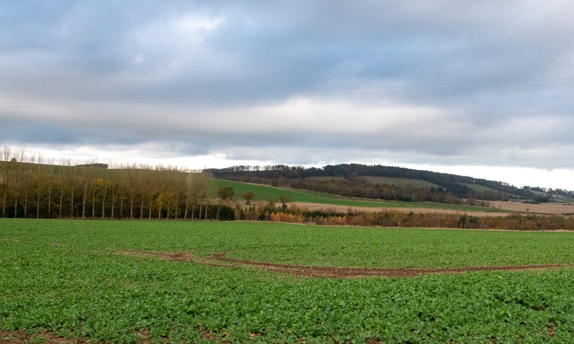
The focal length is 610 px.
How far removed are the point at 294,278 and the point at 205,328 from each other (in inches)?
394

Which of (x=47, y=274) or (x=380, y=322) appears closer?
(x=380, y=322)

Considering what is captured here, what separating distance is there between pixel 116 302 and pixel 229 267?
11871 millimetres

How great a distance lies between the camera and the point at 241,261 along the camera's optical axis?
107ft

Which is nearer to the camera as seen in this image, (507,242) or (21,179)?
(507,242)

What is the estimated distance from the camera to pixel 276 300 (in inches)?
681

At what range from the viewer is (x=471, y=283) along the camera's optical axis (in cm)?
1910

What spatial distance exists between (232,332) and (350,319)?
9.63ft

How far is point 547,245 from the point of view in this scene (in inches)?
1715

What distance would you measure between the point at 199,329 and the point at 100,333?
211 cm

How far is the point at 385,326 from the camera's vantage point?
14.0 m

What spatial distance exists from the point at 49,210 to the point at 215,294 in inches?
2820

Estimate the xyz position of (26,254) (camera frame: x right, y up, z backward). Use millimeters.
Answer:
(-12308, -4153, -31127)

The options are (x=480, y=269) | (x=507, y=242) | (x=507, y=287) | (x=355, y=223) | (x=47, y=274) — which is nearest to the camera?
(x=507, y=287)

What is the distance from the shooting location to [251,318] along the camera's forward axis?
1495 cm

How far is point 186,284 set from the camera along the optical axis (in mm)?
21192

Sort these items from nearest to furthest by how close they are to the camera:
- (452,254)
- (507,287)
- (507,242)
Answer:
(507,287), (452,254), (507,242)

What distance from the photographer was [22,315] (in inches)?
622

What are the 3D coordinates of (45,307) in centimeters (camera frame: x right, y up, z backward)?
(-617, -362, -1672)

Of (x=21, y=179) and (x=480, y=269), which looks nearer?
(x=480, y=269)

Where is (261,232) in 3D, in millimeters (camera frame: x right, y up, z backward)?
(-2044, -5807, -57156)

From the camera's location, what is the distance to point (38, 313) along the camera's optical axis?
15.9m

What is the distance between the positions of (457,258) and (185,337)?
2445 cm
